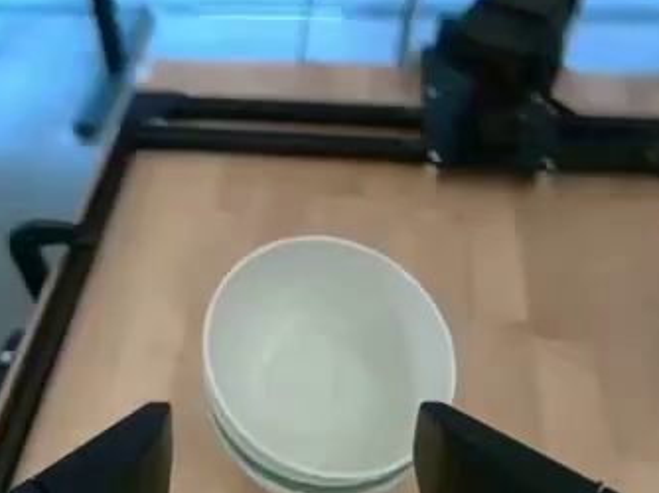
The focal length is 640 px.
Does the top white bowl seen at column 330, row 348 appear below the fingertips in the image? No
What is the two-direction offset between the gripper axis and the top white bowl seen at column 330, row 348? Right by 51 mm, down by 109 mm
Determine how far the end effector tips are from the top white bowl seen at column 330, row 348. Approx. 320 mm
